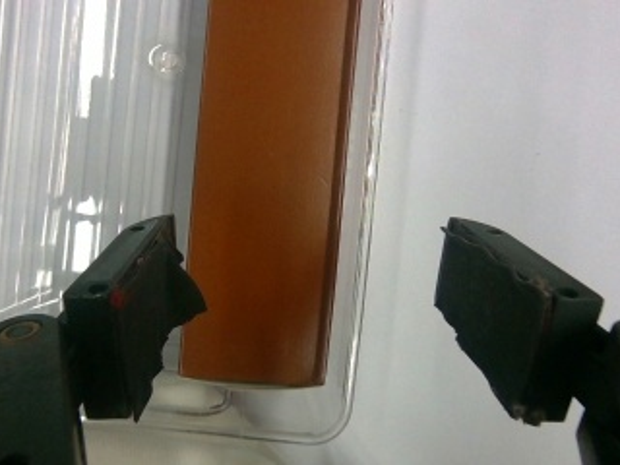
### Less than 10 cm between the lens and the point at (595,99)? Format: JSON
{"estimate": false}

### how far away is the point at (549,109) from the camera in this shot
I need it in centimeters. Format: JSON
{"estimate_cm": 20.7}

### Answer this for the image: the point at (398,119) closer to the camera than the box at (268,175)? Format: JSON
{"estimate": false}

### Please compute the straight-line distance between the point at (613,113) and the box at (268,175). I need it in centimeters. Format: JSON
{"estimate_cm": 17.7}

